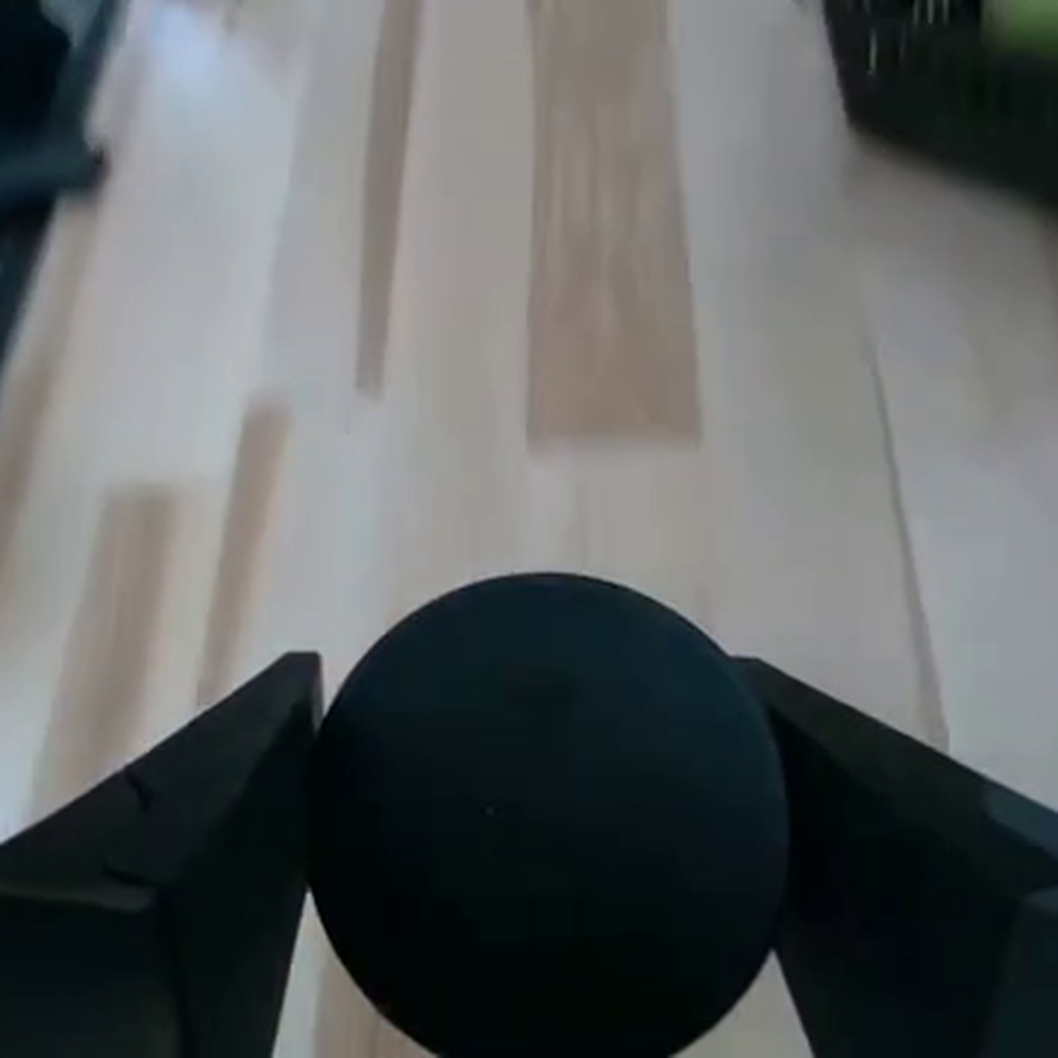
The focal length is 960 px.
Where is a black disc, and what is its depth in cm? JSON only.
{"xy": [545, 783], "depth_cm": 8.6}
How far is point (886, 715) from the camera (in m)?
0.20
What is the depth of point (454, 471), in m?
0.26
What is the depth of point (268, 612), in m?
0.26
